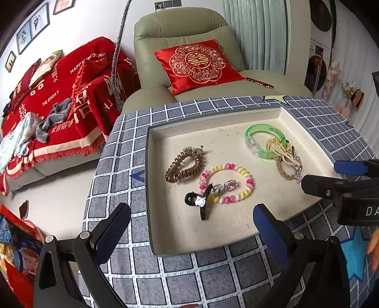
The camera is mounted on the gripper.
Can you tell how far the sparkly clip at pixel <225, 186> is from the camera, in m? 0.18 meters.
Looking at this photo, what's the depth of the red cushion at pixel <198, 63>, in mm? 657 millimeters.
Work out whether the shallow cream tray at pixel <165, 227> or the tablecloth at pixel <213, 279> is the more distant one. The shallow cream tray.
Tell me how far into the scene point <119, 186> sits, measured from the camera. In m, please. 0.22 meters.
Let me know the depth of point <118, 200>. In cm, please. 20 centimeters.
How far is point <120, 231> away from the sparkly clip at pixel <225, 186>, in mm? 131 millimeters.
